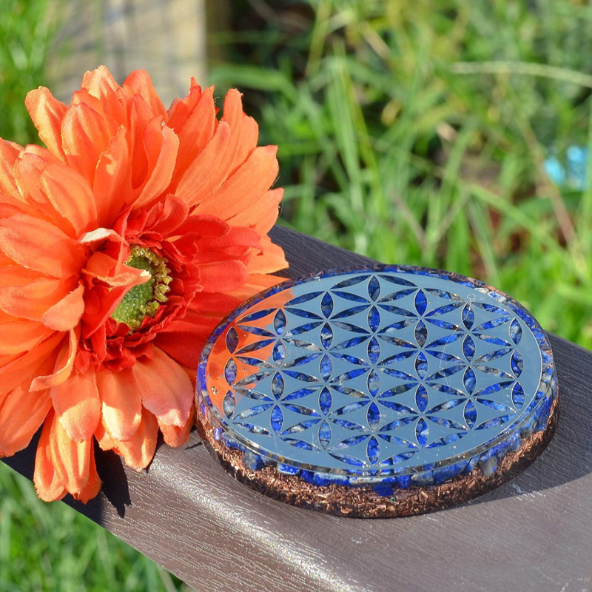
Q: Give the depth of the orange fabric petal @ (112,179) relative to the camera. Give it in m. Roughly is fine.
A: 0.36 metres
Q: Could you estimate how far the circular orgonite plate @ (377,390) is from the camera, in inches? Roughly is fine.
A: 14 inches
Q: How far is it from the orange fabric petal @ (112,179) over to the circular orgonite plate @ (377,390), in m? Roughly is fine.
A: 0.09 metres
